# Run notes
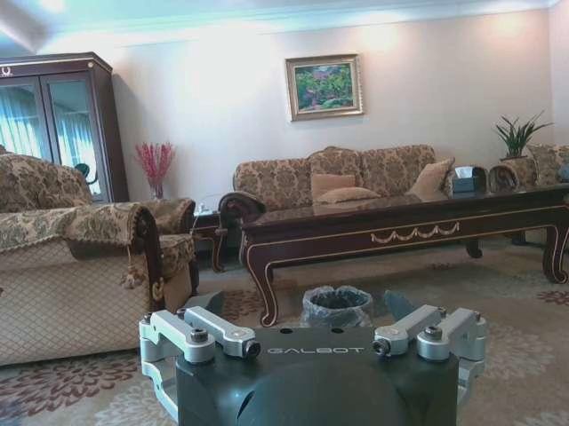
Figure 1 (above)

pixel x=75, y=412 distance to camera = 1.16 m.
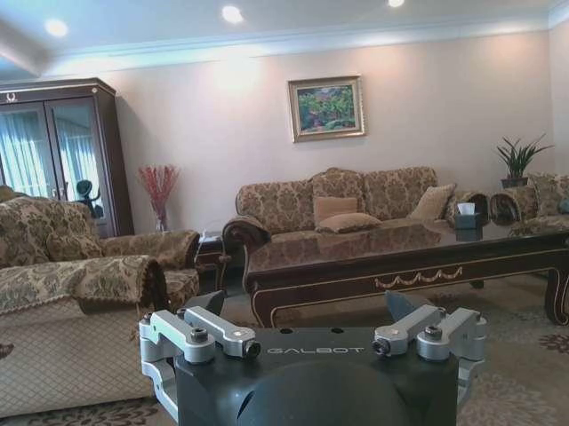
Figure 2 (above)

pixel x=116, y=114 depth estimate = 3.61 m.
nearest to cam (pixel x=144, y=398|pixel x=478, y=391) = Pixel x=478, y=391.
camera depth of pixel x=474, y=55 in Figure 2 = 3.91 m.
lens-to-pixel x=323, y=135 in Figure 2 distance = 3.84 m.
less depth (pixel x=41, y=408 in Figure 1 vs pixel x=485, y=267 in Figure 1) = Pixel x=41, y=408 in Figure 1.
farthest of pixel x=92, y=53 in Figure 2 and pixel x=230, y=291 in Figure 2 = Pixel x=92, y=53 in Figure 2.
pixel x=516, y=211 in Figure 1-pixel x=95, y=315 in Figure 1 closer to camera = Pixel x=95, y=315 in Figure 1.
